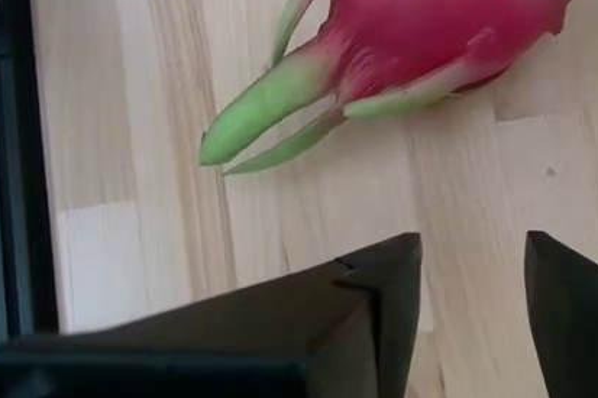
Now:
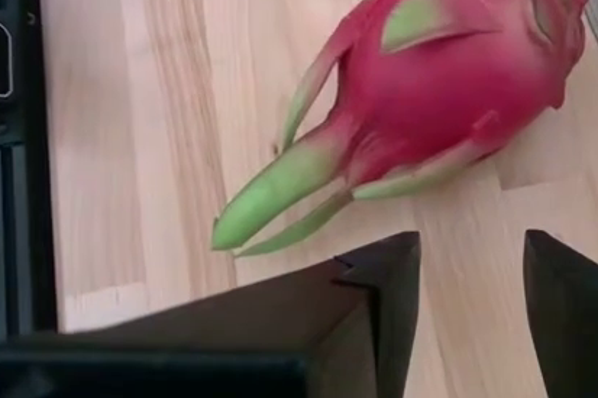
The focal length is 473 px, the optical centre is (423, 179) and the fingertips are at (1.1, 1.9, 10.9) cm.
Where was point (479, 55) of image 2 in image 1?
out of view
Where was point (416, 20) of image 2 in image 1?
out of view
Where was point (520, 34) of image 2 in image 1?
out of view
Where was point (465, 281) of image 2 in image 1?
[455, 210]
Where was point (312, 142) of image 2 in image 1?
[302, 56]
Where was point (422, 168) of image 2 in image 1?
[414, 86]
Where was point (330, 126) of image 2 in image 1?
[322, 41]
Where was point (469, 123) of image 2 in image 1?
[464, 41]
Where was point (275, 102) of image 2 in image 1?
[268, 23]
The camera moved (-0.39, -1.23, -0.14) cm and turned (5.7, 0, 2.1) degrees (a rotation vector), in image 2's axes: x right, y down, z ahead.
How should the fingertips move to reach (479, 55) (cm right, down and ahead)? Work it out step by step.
In image 1: out of view, so can't triangulate
Depth ≈ 16.1 cm
Right of the camera = (x - centre x) · depth / focal length = (479 - 423) · 16.1 / 473 = 1.9 cm
Down from the camera = (y - centre y) · depth / focal length = (55 - 179) · 16.1 / 473 = -4.2 cm
From the fingertips = (right, down, depth) - fingertips = (1.9, -4.2, 16.1) - (1.1, 1.9, 10.9) = (0.8, -6.1, 5.2) cm
Between the fingers? no
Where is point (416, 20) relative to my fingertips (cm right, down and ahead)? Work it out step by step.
In image 1: out of view, so can't triangulate
Depth ≈ 14.7 cm
Right of the camera = (x - centre x) · depth / focal length = (416 - 423) · 14.7 / 473 = -0.2 cm
Down from the camera = (y - centre y) · depth / focal length = (20 - 179) · 14.7 / 473 = -4.9 cm
From the fingertips = (right, down, depth) - fingertips = (-0.2, -4.9, 14.7) - (1.1, 1.9, 10.9) = (-1.3, -6.8, 3.8) cm
Between the fingers? no
